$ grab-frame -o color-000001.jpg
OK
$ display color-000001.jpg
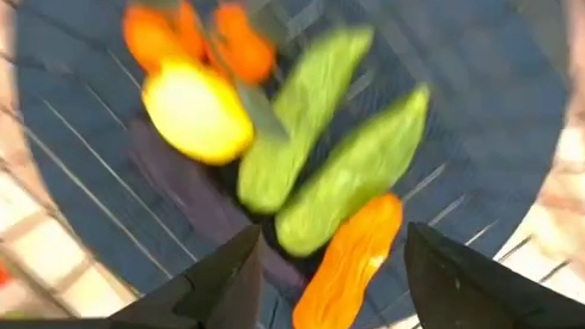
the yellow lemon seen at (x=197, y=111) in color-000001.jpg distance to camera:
21.6 centimetres.
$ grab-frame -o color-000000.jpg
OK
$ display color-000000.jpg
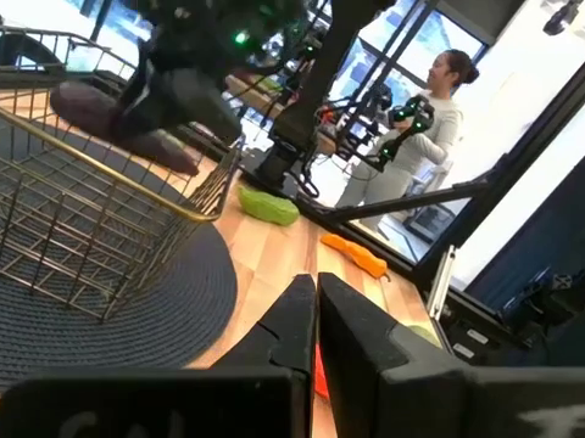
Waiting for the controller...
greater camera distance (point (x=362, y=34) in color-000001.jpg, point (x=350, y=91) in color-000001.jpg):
Point (x=350, y=91) in color-000001.jpg.
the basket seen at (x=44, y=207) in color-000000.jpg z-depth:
35.5 centimetres.
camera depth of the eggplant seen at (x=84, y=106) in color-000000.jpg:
31.9 centimetres.
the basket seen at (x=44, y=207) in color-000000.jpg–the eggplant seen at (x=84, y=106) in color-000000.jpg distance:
10.7 centimetres.
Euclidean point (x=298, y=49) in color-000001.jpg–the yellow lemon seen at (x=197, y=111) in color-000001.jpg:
8.4 centimetres.
